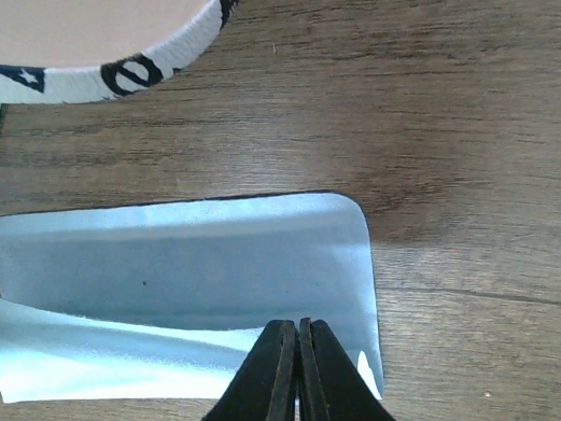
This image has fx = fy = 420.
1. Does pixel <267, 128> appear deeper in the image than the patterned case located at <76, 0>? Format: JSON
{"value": true}
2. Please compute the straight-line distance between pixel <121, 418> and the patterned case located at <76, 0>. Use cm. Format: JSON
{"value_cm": 16.0}
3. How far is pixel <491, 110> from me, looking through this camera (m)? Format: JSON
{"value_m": 0.097}
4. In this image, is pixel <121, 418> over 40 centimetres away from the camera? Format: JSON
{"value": false}
